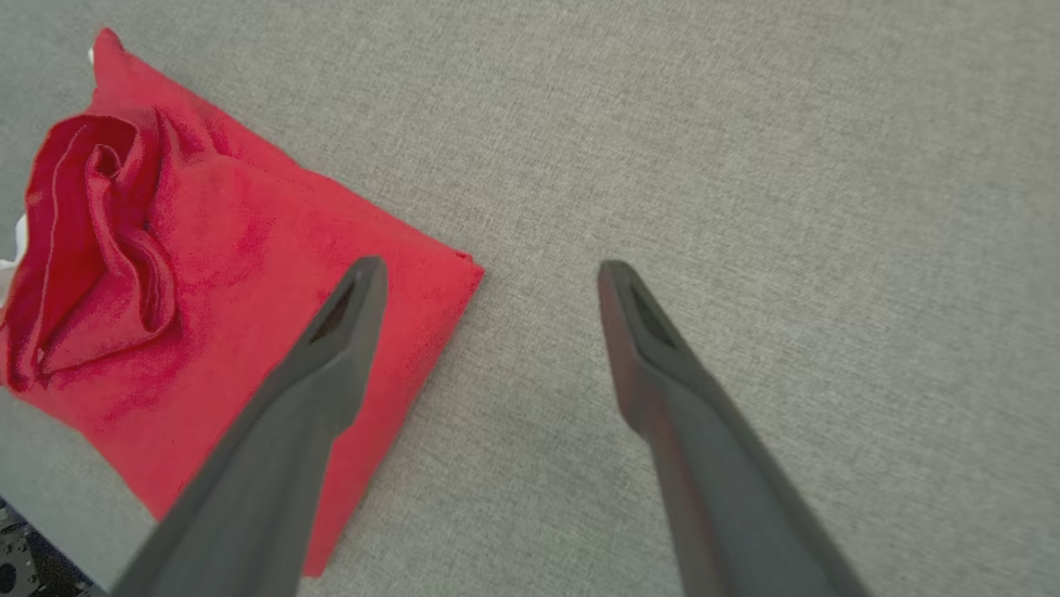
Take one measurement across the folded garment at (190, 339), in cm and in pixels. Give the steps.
Actual span ~ 14.7 cm
Endpoints: (118, 473), (290, 157)
Span in pixels = sqrt((290 - 118)**2 + (473 - 157)**2) = 360 px
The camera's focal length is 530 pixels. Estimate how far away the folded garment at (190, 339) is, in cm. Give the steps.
Depth = focal length * actual span / span in pixels = 530 * 14.7 / 360 = 21.6 cm
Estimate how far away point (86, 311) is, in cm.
21.7
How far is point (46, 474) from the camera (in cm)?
26.1
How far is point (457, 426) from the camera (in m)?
0.209
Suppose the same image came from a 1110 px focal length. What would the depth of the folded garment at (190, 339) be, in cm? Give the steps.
Depth = focal length * actual span / span in pixels = 1110 * 14.7 / 360 = 45.3 cm
